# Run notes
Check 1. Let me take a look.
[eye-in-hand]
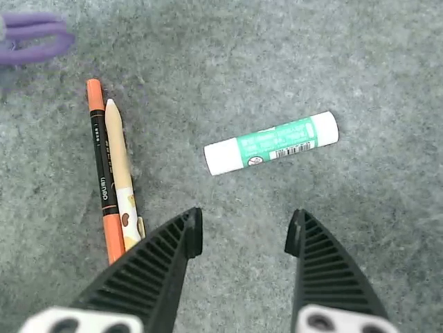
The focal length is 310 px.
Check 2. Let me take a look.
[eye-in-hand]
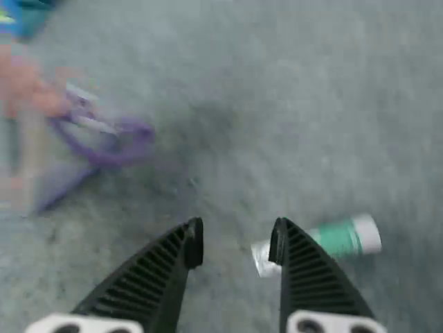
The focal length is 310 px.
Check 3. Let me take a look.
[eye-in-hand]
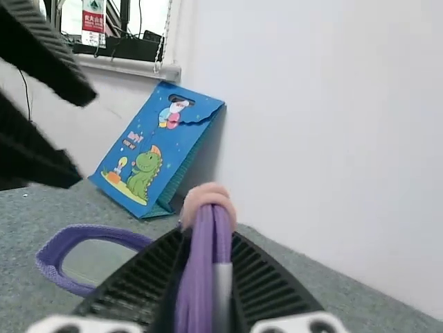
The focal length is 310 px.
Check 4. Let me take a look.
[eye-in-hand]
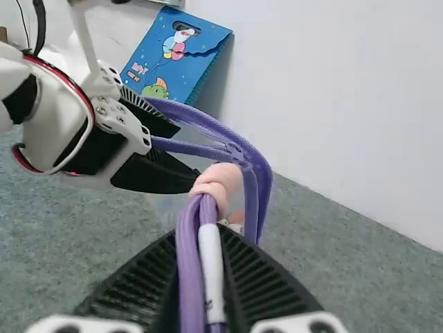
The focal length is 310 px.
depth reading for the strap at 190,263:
9.9 cm
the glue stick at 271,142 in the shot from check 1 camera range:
19.2 cm
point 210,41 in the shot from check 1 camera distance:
23.7 cm
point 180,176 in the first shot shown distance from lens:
21.3 cm
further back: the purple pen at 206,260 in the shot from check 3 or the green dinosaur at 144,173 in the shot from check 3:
the green dinosaur
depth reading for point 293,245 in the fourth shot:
41.2 cm
